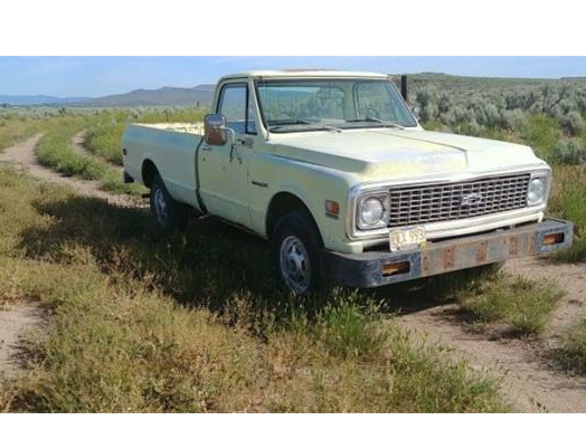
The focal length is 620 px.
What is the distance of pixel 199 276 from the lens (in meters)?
5.73

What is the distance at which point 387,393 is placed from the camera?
3566 millimetres

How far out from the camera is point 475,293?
5.63 metres

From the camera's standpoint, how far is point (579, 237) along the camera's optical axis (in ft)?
23.0

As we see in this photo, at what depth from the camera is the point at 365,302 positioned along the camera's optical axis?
5412 mm

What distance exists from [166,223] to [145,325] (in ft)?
11.8

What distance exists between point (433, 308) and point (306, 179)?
5.55ft

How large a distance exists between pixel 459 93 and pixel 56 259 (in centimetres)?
3301

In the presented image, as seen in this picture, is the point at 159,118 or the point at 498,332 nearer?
the point at 498,332

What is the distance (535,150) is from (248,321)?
9299 mm

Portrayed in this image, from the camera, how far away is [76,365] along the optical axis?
151 inches

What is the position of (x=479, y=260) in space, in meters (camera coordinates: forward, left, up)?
(4.77, -1.45, -0.32)

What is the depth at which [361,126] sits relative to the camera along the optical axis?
6.11 metres

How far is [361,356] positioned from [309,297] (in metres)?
0.79

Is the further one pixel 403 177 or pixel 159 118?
pixel 159 118

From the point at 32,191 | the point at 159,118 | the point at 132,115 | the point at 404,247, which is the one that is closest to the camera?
the point at 404,247

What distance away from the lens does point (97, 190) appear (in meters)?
11.7

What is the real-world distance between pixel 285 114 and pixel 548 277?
3074 mm

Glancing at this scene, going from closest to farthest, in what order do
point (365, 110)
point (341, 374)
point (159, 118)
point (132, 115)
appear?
point (341, 374), point (365, 110), point (159, 118), point (132, 115)

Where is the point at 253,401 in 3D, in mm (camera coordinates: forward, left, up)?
(3601, 233, -1069)

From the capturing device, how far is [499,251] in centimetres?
486

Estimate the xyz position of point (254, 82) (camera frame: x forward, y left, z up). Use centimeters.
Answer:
(592, 37, 131)

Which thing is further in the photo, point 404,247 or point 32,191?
point 32,191
